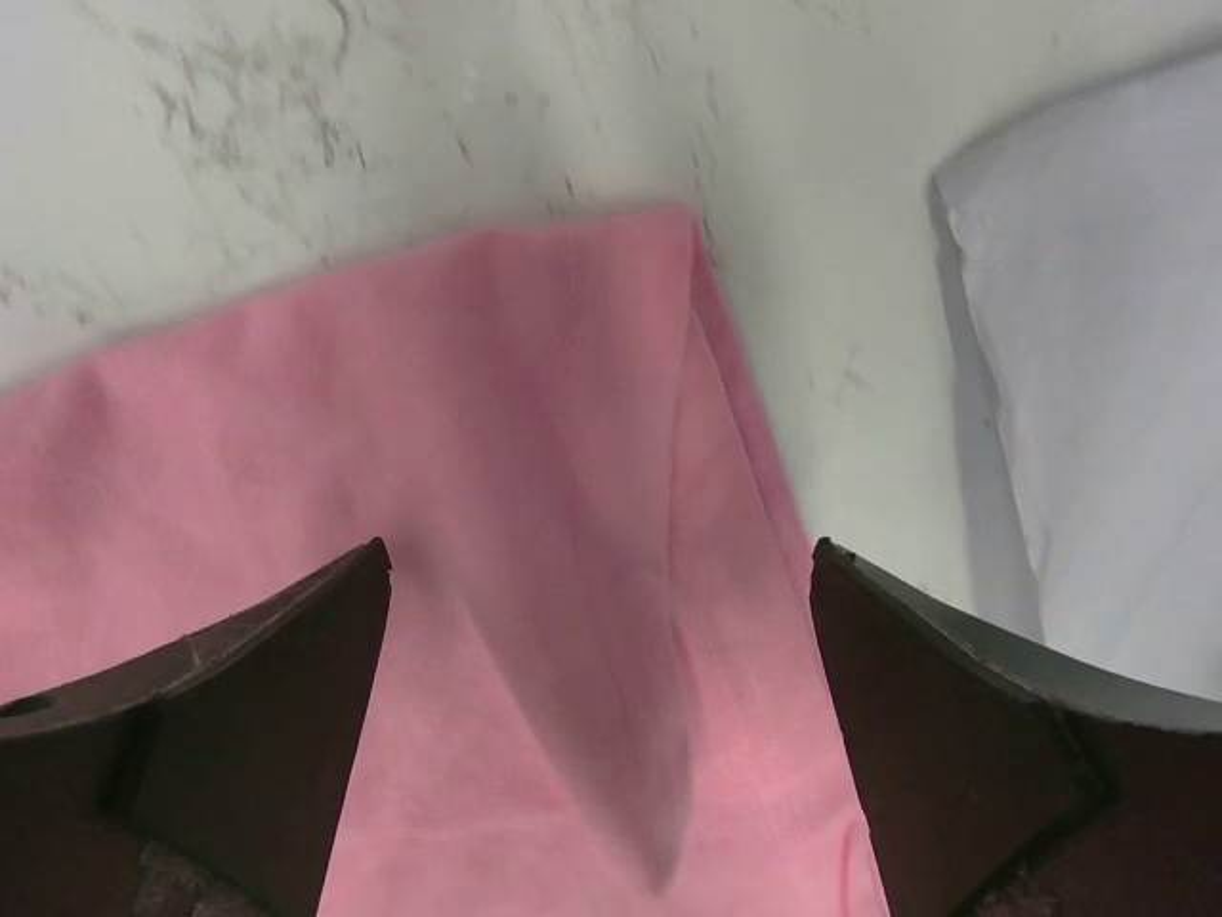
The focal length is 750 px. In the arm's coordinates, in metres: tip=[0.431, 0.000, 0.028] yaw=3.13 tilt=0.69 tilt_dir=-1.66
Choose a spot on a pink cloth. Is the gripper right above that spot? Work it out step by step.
Pink cloth: at (604, 736)
Where the gripper would land: (594, 544)
Error right in the picture ≈ 0.002 m
Error up in the picture ≈ -0.047 m
Picture right, in the arm's axes = (cos(yaw), sin(yaw)) = (cos(3.13), sin(3.13)) = (-1.000, 0.012)
Picture up, in the arm's axes = (-sin(yaw), cos(yaw)) = (-0.012, -1.000)
Move = error right × picture right + error up × picture up = 0.002 × (-1.000, 0.012) + (-0.047) × (-0.012, -1.000) = (-0.001, 0.047) m
New position = tip + move = (0.431, 0.000) + (-0.001, 0.047) = (0.430, 0.047) m
Length of the move = √((-0.001)² + 0.047²) = 0.047 m
Lined up (within 0.02 m)? 0.047 ≥ 0.02, so no
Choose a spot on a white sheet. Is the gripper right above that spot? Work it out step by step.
White sheet: at (1083, 211)
Where the gripper would land: (594, 544)
Error right in the picture ≈ 0.096 m
Error up in the picture ≈ 0.068 m
Picture right, in the arm's axes = (cos(yaw), sin(yaw)) = (cos(3.13), sin(3.13)) = (-1.000, 0.012)
Picture up, in the arm's axes = (-sin(yaw), cos(yaw)) = (-0.012, -1.000)
Move = error right × picture right + error up × picture up = 0.096 × (-1.000, 0.012) + 0.068 × (-0.012, -1.000) = (-0.097, -0.067) m
New position = tip + move = (0.431, 0.000) + (-0.097, -0.067) = (0.334, -0.067) m
Length of the move = √((-0.097)² + (-0.067)²) = 0.118 m
Lined up (within 0.02 m)? 0.118 ≥ 0.02, so no
